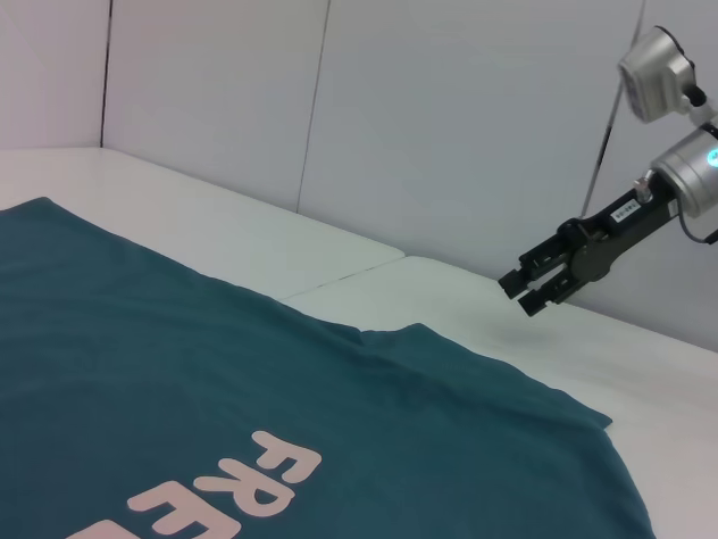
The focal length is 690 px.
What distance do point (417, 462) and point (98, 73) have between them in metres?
0.93

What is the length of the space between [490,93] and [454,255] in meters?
0.21

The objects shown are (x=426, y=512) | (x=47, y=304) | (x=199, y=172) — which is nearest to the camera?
(x=426, y=512)

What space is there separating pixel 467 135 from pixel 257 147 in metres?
0.33

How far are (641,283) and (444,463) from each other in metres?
0.47

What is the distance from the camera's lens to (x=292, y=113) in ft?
3.24

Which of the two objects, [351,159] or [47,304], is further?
[351,159]

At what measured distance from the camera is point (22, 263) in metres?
0.61

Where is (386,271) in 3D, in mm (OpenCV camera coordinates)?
(33, 2, 821)

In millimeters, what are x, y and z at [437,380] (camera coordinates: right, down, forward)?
(61, 86, 533)

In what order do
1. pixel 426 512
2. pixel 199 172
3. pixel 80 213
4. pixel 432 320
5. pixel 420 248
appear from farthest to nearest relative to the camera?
pixel 199 172 → pixel 420 248 → pixel 80 213 → pixel 432 320 → pixel 426 512

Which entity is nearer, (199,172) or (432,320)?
(432,320)

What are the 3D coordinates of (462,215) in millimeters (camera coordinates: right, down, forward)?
(134, -70, 893)

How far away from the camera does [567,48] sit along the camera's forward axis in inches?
31.50

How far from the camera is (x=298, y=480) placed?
1.286 ft

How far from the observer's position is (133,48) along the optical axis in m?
1.10

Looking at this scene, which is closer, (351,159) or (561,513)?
(561,513)

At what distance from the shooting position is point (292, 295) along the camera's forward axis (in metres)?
0.68

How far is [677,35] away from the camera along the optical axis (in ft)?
2.44

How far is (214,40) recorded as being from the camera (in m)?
1.02

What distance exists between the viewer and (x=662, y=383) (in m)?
0.65

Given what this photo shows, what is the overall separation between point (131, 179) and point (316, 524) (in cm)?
75.7

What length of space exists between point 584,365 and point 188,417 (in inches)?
15.29
